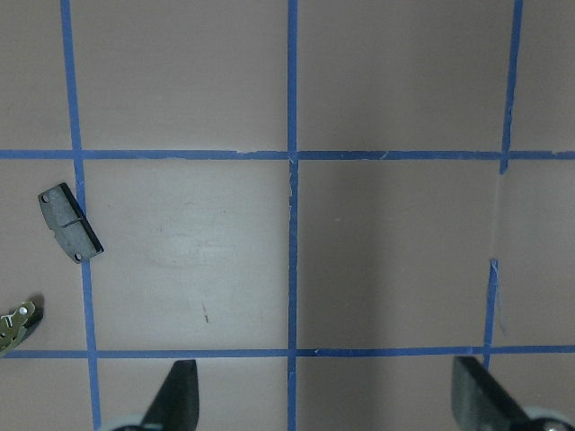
**Checking: how far is pixel (243, 318) from my camera right now? I need it in centimetres. Leave out the unit.**
50.1

**Along the viewing direction, how far away is pixel (179, 32)? I need it in centimetres. Leave out the unit.**
44.6

**Pixel (407, 367) from pixel (320, 250), distance? I need it in centimetres. Leave out the unit.**
18.7

**Find the depth of pixel (317, 359). I need it in centimetres. Leave out the unit.**
51.2

**Please report the distance between the lens and pixel (407, 367). I need it in centimetres. Leave out the unit.**
51.7

**If I'm looking through this camera, how far away is pixel (11, 362)? I need it in centimetres. Leave out the unit.**
50.2

**how far pixel (11, 362) from pixel (179, 32)
I need it in centimetres. Leave out the unit.**
43.6

**What depth would a depth sensor at the camera report for pixel (320, 250)? I need it in centimetres. Leave out the unit.**
49.0

